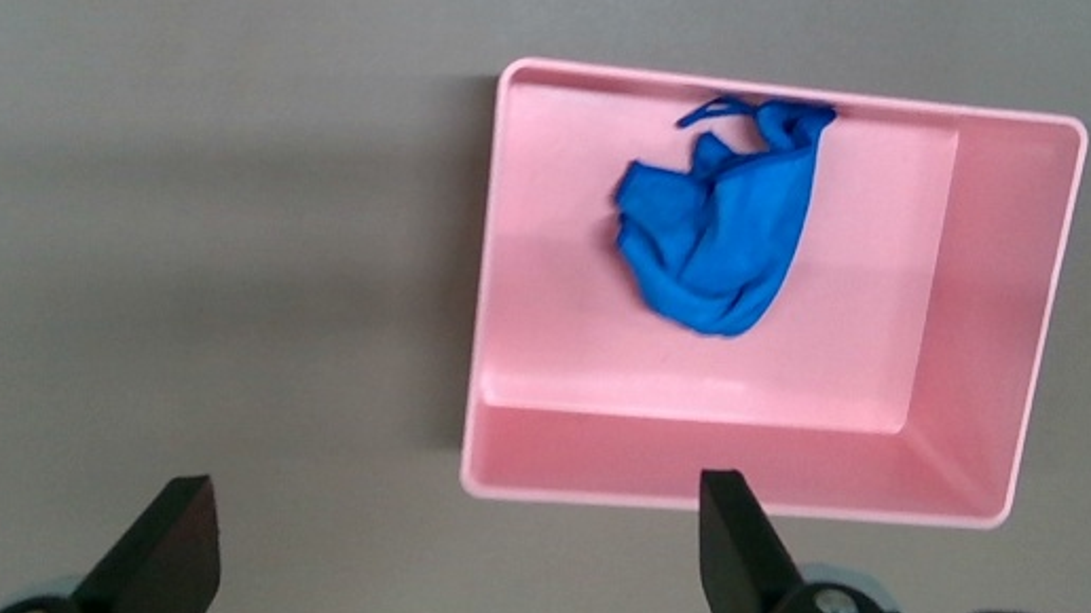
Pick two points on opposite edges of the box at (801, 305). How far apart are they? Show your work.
Actual span ≈ 33.0 cm
Edge pixels: (482, 274), (1046, 330)
Span in pixels = √((1046 − 482)² + (330 − 274)²) = 567 px
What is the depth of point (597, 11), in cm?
51.2
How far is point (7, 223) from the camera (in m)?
0.512
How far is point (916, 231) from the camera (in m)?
0.547
